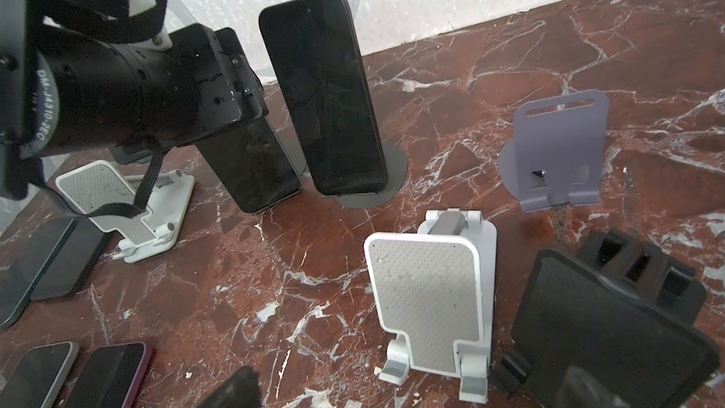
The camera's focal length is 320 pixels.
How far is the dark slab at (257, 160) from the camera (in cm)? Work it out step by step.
Real size ≈ 7.0 cm
Opposite edges: (221, 181), (282, 147)
Apparent size = √((282 − 221)² + (181 − 147)²) = 70 px
Distance = focal length × real size / apparent size = 320 × 7.0 / 70 = 32.0 cm
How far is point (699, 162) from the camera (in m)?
0.251
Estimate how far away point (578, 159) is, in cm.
23.3
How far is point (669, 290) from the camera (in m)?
0.199
